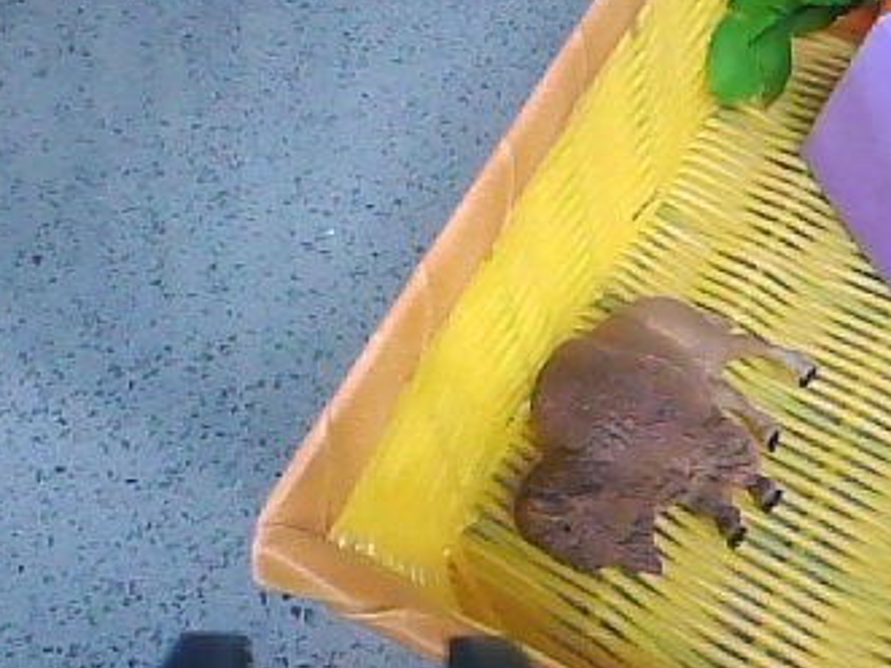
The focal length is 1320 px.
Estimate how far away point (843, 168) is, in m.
0.383
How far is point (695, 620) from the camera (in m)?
0.319
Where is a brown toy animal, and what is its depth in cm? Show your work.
Position in the image: (655, 437)
Edge pixels: (531, 409), (763, 470)
Apparent span = sqrt((763 - 531)^2 + (470 - 409)^2) = 240 px
True span: about 5.6 cm
Distance = focal length * true span / apparent span = 1320 * 5.6 / 240 = 30.8 cm
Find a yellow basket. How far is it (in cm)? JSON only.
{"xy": [407, 340], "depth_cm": 28.1}
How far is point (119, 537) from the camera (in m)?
0.333
